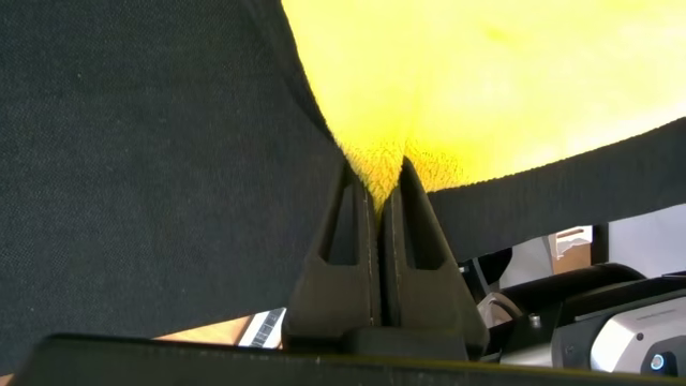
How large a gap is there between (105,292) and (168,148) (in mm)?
98

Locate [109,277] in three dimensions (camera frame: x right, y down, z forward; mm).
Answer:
(-140, 53, 211)

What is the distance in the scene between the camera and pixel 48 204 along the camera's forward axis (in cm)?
20.0

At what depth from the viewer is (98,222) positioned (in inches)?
8.09

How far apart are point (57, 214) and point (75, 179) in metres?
0.024

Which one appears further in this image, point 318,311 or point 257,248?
point 257,248

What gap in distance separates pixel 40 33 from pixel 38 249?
0.122 meters

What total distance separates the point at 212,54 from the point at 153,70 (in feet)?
0.113

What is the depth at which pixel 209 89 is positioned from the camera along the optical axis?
7.99 inches

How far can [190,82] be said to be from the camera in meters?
0.201

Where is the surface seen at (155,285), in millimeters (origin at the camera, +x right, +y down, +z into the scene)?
(-114, 59, 217)

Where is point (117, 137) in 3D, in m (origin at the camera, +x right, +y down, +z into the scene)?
(-0.127, -0.031, 0.200)

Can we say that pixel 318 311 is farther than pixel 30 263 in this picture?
No

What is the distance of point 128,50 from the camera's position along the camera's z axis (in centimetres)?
19.3

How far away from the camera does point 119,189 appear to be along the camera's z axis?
205 mm

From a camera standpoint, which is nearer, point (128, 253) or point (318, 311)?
point (318, 311)

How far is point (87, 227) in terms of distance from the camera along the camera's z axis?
0.205m

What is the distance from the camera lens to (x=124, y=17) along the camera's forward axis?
19.0 cm

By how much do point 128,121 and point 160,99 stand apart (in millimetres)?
23

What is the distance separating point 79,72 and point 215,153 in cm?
8.5

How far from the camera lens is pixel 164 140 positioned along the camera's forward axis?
0.669ft
